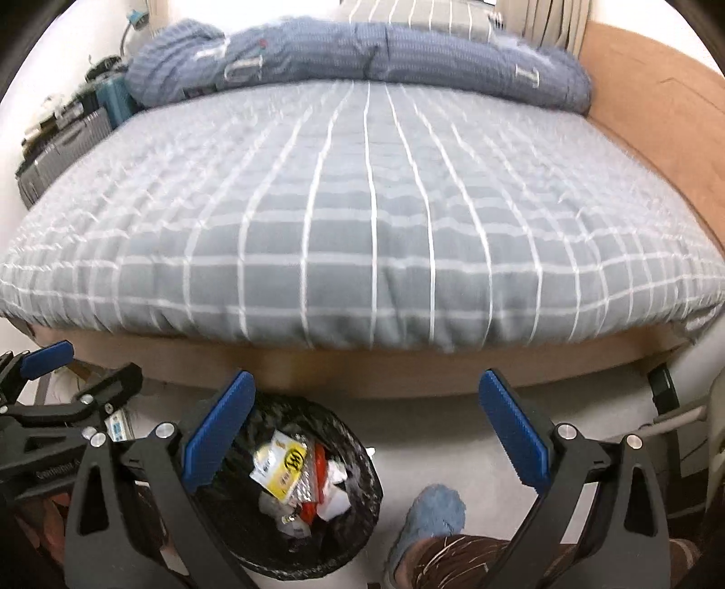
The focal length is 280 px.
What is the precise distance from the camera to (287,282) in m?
0.188

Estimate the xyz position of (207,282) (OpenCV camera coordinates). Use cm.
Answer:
(-12.3, -0.9, 18.7)

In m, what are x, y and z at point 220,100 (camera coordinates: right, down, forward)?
(-0.446, -0.586, 0.598)

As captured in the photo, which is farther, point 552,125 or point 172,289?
point 552,125

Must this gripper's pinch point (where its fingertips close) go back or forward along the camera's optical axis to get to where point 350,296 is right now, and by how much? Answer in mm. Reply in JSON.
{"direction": "forward", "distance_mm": 64}

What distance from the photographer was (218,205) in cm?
21.7

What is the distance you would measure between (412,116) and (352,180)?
27.8cm

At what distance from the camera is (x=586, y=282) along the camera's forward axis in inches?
8.06

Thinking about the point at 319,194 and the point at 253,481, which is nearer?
the point at 319,194

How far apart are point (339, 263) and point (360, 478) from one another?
1.014ft

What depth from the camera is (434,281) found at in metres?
0.197

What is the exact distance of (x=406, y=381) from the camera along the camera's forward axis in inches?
12.96

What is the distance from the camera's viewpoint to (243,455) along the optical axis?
1.334ft

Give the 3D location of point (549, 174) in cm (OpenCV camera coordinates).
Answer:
(26.0, -17.5, 31.5)

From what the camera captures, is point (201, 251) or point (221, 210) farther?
point (221, 210)

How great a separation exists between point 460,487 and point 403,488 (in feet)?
0.433

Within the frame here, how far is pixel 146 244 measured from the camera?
191mm

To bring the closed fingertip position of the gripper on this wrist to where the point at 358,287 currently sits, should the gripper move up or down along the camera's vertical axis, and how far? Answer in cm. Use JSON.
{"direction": "up", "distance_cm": 4.2}

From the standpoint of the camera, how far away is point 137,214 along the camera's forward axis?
215 millimetres

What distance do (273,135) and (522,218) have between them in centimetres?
33.9

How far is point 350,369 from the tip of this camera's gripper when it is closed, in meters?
0.171

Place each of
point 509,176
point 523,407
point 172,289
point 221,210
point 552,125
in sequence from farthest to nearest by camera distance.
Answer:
point 552,125, point 509,176, point 221,210, point 172,289, point 523,407

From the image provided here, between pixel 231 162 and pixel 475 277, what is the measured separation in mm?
301

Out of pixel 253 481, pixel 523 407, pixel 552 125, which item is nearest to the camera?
pixel 523 407

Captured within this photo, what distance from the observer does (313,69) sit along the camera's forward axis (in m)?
0.645

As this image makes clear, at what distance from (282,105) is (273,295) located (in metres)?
0.501

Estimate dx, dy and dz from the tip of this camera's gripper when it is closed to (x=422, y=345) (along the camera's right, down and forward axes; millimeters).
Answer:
(41, 3, 88)
